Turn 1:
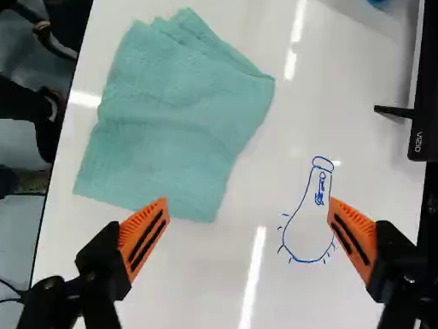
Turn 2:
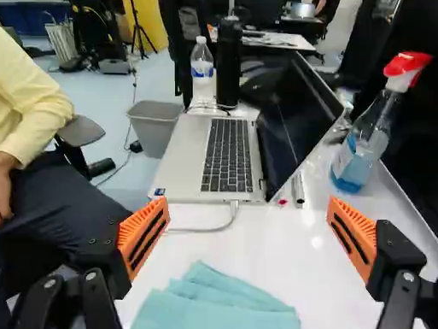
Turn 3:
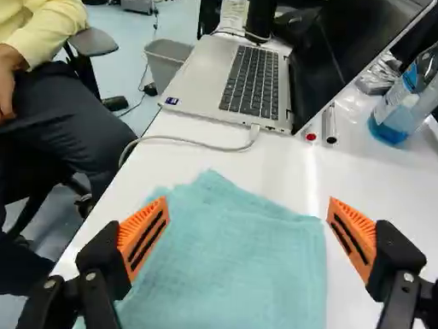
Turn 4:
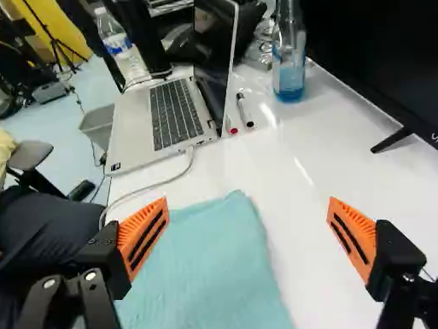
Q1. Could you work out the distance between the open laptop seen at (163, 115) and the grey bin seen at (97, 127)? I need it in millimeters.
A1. 1051 millimeters

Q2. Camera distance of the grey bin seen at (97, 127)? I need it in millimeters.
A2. 1350 millimeters

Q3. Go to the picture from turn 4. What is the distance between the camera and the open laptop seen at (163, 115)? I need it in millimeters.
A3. 501 millimeters

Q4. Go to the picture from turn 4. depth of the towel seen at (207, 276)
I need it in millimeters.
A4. 237 millimeters

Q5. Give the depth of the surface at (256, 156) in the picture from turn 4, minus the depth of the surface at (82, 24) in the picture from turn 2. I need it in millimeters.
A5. -2320 millimeters

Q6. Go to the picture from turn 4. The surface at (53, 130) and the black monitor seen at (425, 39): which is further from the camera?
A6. the surface at (53, 130)

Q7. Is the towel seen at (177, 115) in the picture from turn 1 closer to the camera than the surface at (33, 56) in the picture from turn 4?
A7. yes

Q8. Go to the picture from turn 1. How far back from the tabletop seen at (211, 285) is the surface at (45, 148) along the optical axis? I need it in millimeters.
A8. 612 millimeters

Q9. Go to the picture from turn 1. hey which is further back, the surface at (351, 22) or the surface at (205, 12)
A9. the surface at (351, 22)

